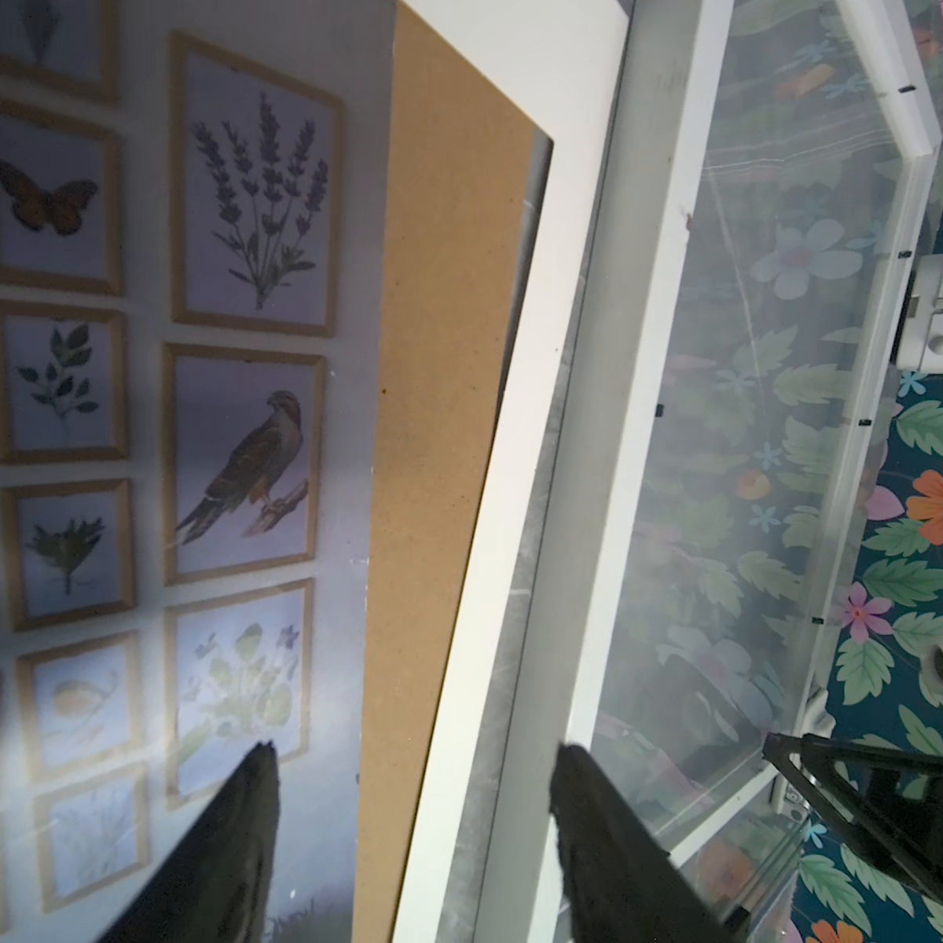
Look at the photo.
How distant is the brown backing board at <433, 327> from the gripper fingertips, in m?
About 0.104 meters.

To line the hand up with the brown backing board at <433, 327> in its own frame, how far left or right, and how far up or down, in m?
Right 0.004 meters; up 0.057 meters.

